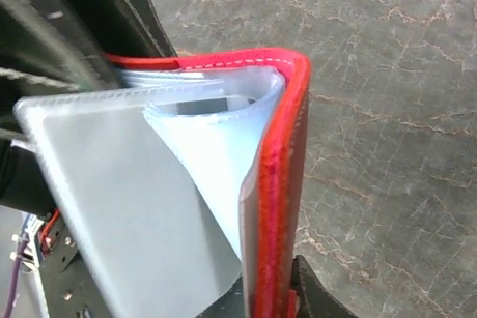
the red cover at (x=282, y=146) distance from fingertips:
7.8 centimeters.
